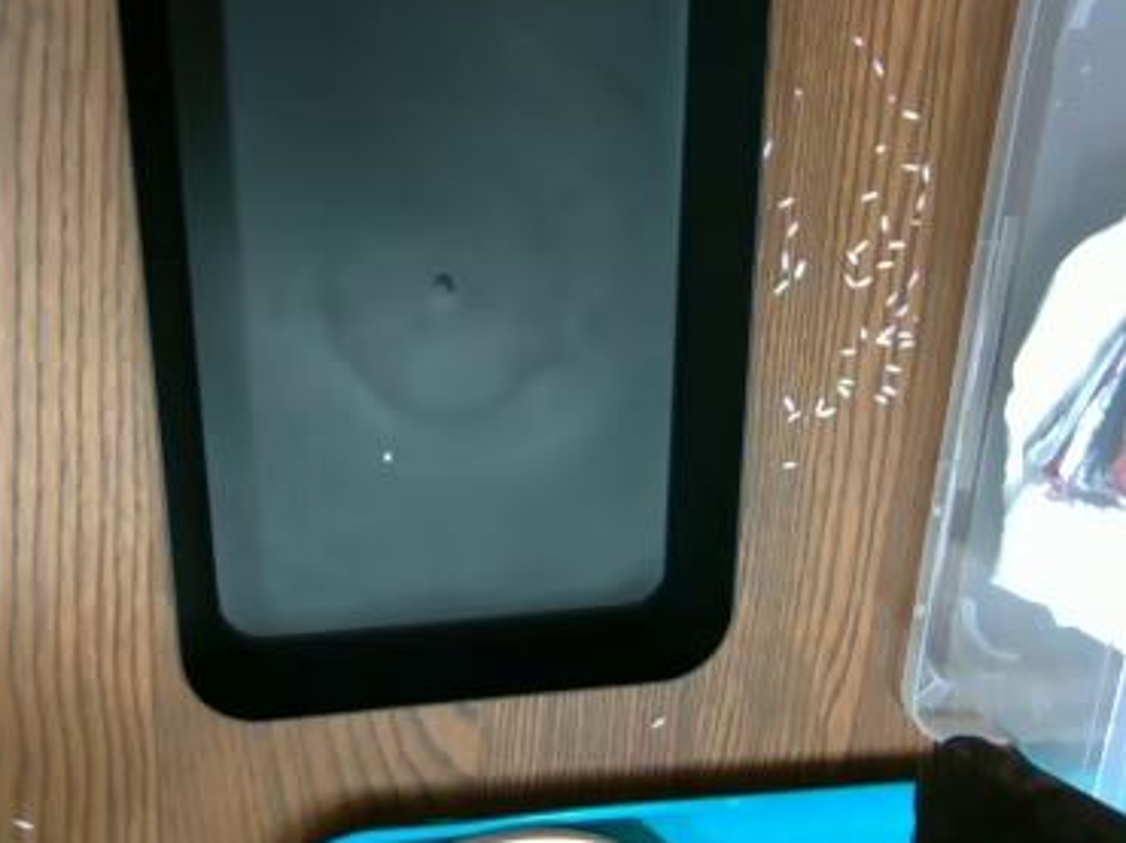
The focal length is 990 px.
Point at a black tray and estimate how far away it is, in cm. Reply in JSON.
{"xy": [442, 59], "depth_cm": 31.6}
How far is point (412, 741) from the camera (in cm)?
37.9
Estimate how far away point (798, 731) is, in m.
0.409
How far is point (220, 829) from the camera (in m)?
0.375
